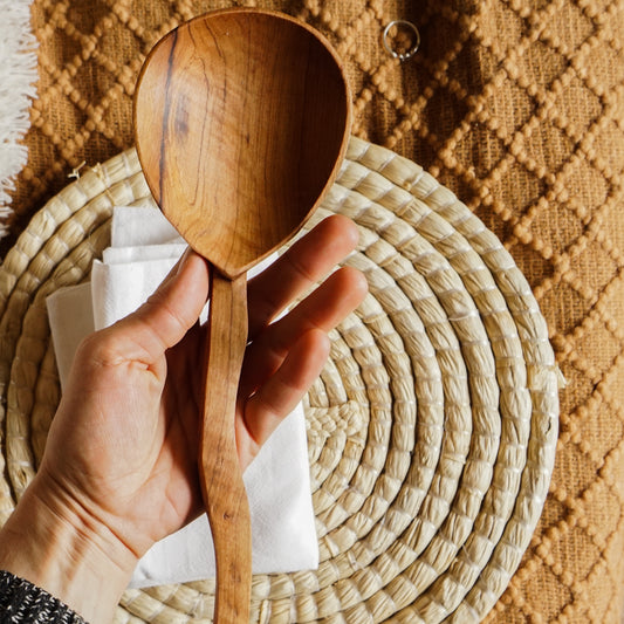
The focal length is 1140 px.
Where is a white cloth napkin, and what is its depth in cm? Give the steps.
Position in the image: (272, 464)
Endpoints: (114, 211), (275, 569)
Apparent size = √((275 - 114)² + (569 - 211)²) = 393 px
Actual size ≈ 18.7 cm
Depth = focal length × actual size / apparent size = 1140 × 18.7 / 393 = 54.2 cm
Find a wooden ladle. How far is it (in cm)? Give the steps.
Position in the image: (238, 200)
Endpoints: (219, 622), (242, 8)
Apparent size = √((242 - 219)² + (622 - 8)²) = 614 px
Actual size ≈ 26.4 cm
Depth = focal length × actual size / apparent size = 1140 × 26.4 / 614 = 49.0 cm
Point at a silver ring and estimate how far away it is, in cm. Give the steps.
Position in the image: (405, 29)
Endpoints: (399, 20), (405, 60)
Apparent size = √((405 - 399)² + (60 - 20)²) = 40 px
Actual size ≈ 2.2 cm
Depth = focal length × actual size / apparent size = 1140 × 2.2 / 40 = 62.7 cm
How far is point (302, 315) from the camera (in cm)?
52.1
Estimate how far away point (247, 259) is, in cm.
49.0
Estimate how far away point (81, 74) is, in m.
0.612
